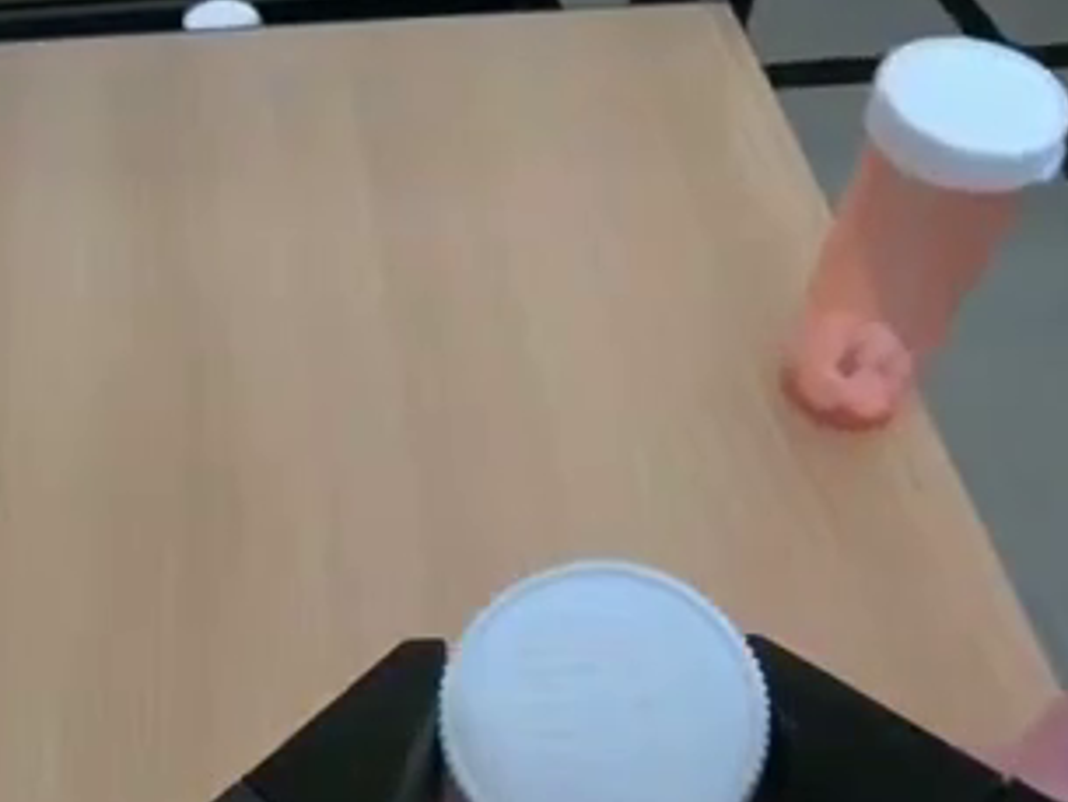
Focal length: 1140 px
Planning a pinch grasp on the pink medicine bottle @ 964,106: how wide is it?
1: 1 centimeter
2: 2 centimeters
2
Which is the far one, the pink medicine bottle @ 964,106 or the white cap @ 607,684?
1: the white cap
2: the pink medicine bottle
2
